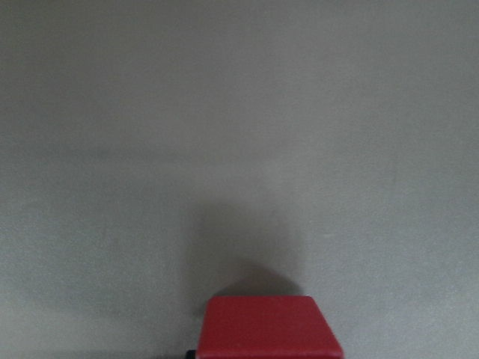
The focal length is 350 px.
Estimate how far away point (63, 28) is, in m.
0.15
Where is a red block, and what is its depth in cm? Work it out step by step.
Location: (266, 329)
Edge pixels: (202, 327), (329, 327)
Apparent size = 329 - 202 = 127 px
True size ~ 4.8 cm
Depth = focal length * true size / apparent size = 350 * 4.8 / 127 = 13.2 cm
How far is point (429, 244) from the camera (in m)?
0.17
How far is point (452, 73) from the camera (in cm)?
16.4
